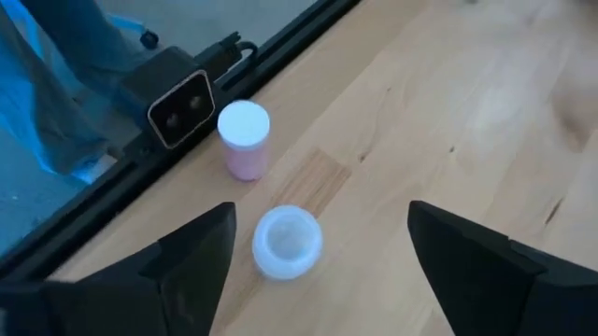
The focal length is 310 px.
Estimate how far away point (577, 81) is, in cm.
28.8
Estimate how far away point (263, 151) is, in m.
0.175
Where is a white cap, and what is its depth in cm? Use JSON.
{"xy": [287, 237], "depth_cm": 13.9}
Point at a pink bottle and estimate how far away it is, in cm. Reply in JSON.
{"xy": [244, 119], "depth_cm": 15.7}
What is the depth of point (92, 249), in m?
0.181
